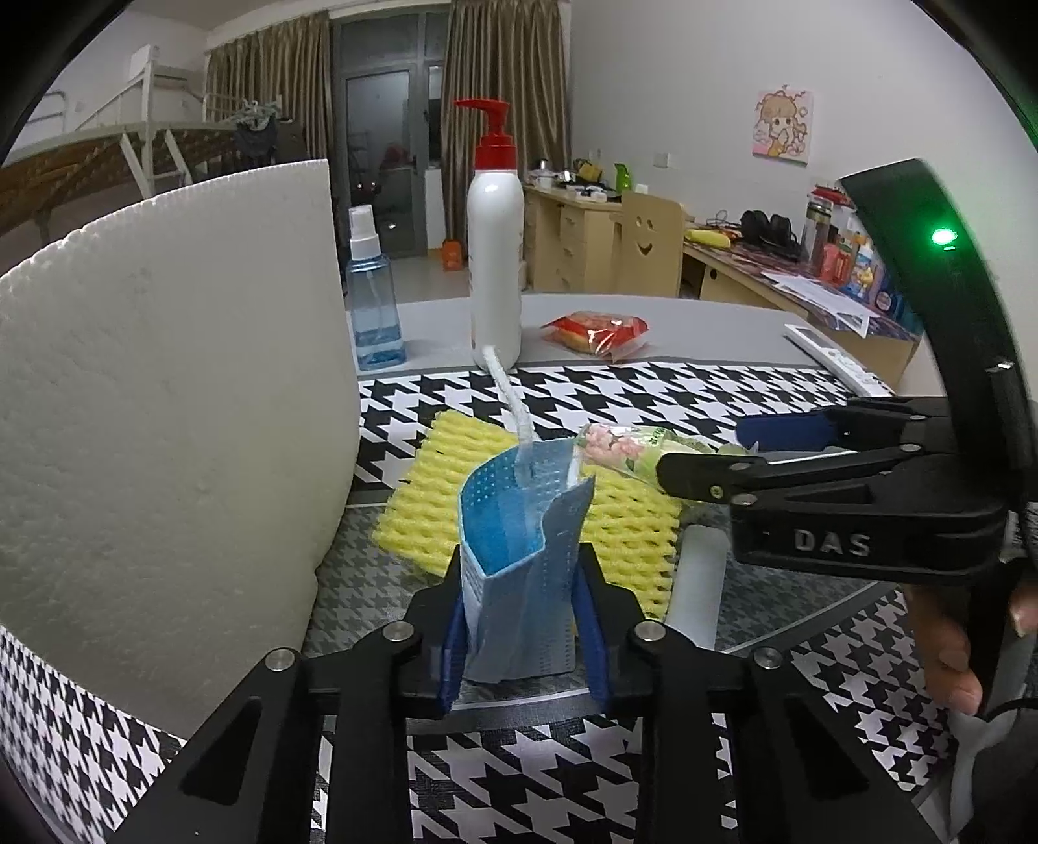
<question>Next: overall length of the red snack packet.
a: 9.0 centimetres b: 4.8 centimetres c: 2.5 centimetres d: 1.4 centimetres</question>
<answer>a</answer>
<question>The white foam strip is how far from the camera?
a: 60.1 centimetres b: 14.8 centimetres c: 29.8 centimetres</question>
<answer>b</answer>
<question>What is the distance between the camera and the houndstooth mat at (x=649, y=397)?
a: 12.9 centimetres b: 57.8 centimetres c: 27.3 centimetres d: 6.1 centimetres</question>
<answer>c</answer>
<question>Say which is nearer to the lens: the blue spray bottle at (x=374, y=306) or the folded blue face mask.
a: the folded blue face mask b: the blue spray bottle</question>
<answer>a</answer>
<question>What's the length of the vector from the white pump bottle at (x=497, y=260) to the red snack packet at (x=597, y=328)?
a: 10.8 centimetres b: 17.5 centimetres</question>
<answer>a</answer>
